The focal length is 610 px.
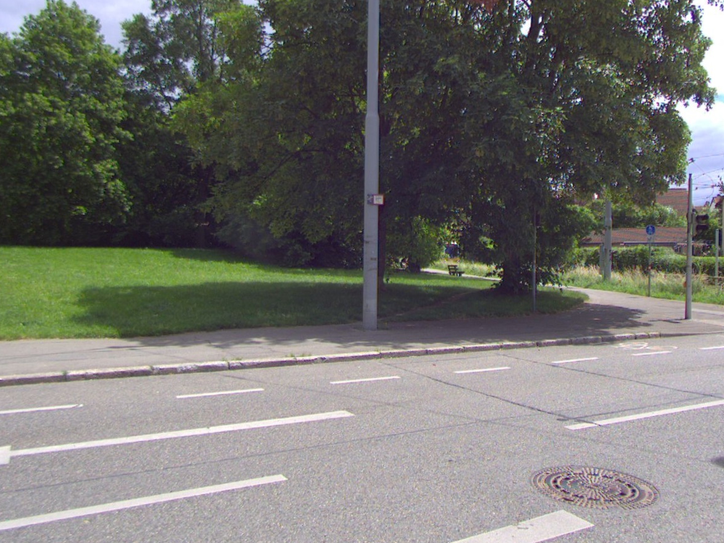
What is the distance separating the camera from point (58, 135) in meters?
33.8

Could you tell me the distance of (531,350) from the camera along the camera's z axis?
34.9 ft

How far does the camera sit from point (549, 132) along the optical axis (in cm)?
1367

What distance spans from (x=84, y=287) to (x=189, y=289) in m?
2.65

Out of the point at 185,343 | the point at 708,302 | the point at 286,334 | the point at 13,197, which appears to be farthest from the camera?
the point at 13,197

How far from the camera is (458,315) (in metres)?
14.8

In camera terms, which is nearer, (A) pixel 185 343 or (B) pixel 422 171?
(A) pixel 185 343

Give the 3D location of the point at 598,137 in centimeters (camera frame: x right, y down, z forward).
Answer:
(561, -304, 1427)

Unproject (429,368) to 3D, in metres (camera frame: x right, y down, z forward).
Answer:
(1.00, 1.37, 8.98)

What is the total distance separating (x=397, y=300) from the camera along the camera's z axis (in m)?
16.8

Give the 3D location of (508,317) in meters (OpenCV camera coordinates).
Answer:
(3.55, 1.07, 14.66)

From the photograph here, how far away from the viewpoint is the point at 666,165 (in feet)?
60.6

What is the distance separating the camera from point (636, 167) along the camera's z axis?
680 inches

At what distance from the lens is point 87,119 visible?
1365 inches

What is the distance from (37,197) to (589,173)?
3052 centimetres

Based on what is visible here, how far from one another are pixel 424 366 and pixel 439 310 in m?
6.18

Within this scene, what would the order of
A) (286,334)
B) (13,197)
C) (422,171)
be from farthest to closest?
(13,197) → (422,171) → (286,334)

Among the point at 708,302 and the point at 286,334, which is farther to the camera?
the point at 708,302

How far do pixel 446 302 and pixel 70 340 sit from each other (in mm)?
9546

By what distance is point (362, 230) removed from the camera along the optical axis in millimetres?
12557

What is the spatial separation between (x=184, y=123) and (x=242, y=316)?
8317mm

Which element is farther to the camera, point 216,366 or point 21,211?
point 21,211

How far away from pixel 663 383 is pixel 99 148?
116 feet
